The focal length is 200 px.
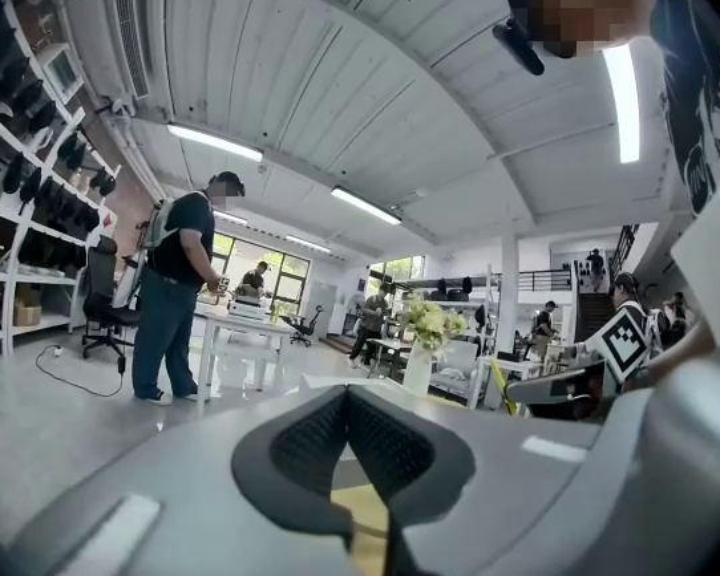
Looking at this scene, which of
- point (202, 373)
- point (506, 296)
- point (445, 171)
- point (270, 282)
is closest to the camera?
point (202, 373)

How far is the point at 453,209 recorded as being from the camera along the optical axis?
3162 mm

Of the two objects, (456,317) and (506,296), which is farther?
(506,296)

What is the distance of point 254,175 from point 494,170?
11.957 ft

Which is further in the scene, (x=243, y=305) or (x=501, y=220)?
(x=501, y=220)

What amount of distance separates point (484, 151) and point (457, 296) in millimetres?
2218

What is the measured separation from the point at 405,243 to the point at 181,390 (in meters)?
4.968

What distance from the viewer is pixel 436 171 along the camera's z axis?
242.7cm

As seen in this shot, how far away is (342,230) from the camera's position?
15.633 feet

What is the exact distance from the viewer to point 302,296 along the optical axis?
5.434 m

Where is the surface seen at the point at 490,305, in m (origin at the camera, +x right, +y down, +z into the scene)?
(2.045, 0.277, 2.839)

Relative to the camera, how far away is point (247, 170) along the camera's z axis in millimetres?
2866

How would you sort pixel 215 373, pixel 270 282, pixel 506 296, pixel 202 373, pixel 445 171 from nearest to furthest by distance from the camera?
pixel 202 373, pixel 215 373, pixel 445 171, pixel 506 296, pixel 270 282

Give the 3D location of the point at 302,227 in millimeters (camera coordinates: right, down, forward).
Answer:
(-1399, -1482, 4647)

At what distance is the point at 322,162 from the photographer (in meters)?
2.615

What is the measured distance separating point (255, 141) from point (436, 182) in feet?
8.656

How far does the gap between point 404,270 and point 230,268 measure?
489.0cm

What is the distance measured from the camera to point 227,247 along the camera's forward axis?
4.942 metres

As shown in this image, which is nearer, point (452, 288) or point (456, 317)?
point (456, 317)

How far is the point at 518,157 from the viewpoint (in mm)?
1775

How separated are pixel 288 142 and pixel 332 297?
4049mm

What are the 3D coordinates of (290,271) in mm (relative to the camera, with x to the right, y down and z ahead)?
(-1919, -462, 5311)

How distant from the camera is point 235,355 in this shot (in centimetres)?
119.2
